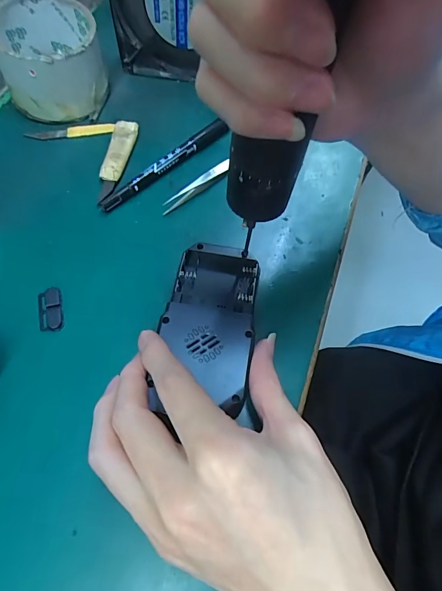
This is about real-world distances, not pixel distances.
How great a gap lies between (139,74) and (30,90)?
106 mm

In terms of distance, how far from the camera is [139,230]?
271mm

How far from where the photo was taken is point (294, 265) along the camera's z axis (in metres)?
0.308

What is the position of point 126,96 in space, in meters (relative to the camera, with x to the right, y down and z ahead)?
(-0.084, -0.175, 0.328)

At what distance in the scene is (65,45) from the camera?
1.075 ft

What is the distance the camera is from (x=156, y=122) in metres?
0.320

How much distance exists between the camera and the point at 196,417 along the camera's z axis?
15.1cm

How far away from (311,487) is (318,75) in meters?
0.154

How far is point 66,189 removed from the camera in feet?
0.929

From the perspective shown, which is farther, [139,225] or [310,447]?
[139,225]

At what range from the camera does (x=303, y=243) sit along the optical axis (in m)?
0.300

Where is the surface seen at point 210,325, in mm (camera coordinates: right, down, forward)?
(-6, 19, 217)

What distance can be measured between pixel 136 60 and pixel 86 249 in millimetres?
197

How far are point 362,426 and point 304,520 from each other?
266 millimetres

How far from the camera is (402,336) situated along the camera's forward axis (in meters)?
0.371

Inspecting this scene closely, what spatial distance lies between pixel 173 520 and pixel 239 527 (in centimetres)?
2.6

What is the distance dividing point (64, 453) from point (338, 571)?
0.175 meters

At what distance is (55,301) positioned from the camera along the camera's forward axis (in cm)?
23.6

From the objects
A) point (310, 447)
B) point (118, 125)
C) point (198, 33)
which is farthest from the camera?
point (118, 125)

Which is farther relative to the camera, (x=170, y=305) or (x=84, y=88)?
(x=84, y=88)

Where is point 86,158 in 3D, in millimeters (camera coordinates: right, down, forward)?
(-109, -110, 297)

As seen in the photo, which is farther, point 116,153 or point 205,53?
point 116,153

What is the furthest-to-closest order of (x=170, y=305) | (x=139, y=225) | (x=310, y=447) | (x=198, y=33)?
(x=139, y=225)
(x=170, y=305)
(x=310, y=447)
(x=198, y=33)
